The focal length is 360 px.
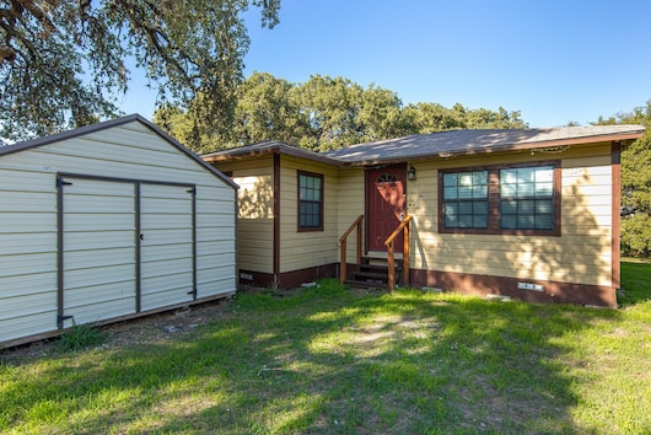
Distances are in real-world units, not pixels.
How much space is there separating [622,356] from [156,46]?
9902mm

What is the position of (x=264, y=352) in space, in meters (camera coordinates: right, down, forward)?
(-0.66, 1.45, 3.90)

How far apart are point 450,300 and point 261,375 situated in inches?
158

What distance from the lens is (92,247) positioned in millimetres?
4345

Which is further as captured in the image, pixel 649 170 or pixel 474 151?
pixel 649 170

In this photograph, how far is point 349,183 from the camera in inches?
330

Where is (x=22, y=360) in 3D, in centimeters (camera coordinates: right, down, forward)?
(-307, 145, 351)

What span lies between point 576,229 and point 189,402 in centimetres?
607

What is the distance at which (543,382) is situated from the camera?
3.30 meters

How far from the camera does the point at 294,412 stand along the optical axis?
267 cm

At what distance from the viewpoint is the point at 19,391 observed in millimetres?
2851

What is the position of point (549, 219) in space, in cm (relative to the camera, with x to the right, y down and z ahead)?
(365, 3, 621)

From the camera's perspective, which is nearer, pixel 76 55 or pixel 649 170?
pixel 76 55

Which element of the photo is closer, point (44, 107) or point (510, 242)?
point (510, 242)

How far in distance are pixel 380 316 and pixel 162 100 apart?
8.14 m

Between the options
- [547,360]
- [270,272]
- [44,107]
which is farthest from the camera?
[44,107]

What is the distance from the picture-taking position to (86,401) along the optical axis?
274 cm

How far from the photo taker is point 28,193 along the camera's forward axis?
3.81 m

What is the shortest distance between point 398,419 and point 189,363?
208 cm

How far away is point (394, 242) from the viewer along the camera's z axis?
7.69 meters

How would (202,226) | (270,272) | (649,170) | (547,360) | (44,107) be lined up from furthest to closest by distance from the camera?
(649,170)
(44,107)
(270,272)
(202,226)
(547,360)

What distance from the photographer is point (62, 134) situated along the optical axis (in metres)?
4.07

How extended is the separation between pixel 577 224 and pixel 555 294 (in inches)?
46.7
